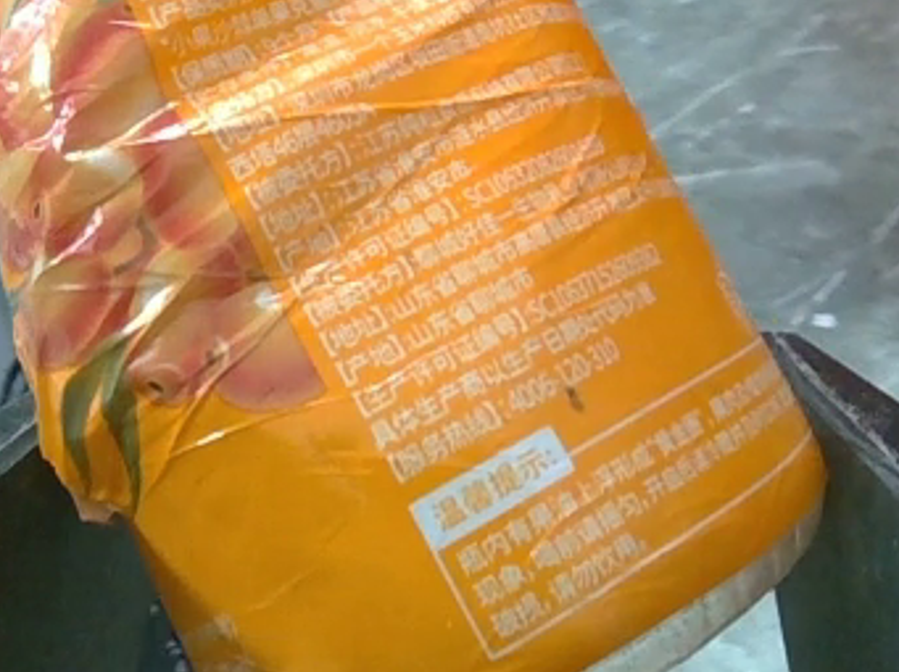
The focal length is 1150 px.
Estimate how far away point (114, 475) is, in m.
0.093
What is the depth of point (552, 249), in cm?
9.7
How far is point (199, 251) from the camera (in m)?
0.092
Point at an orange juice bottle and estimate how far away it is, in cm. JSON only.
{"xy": [417, 401], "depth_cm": 9.0}
